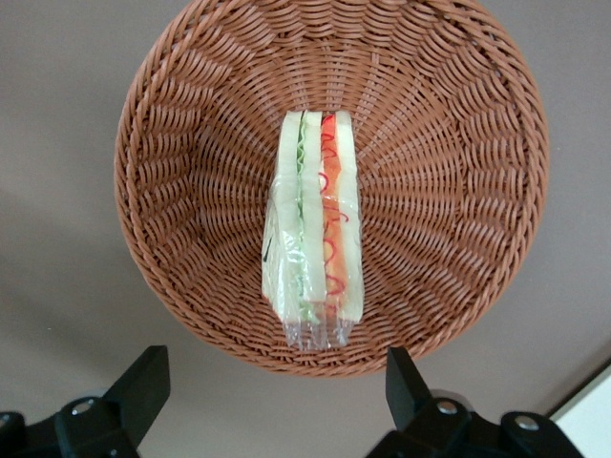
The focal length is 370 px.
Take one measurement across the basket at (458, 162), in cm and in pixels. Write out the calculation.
True span ≈ 29.1 cm
Edges: (115, 188), (546, 188)
Span in the image = 546 − 115 = 431 px
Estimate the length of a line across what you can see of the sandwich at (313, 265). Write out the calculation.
True span ≈ 15.7 cm
Edges: (313, 112), (313, 349)
Span in the image = 349 − 112 = 237 px
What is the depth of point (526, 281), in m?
0.326
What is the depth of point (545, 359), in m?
0.353
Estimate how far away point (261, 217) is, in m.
0.292
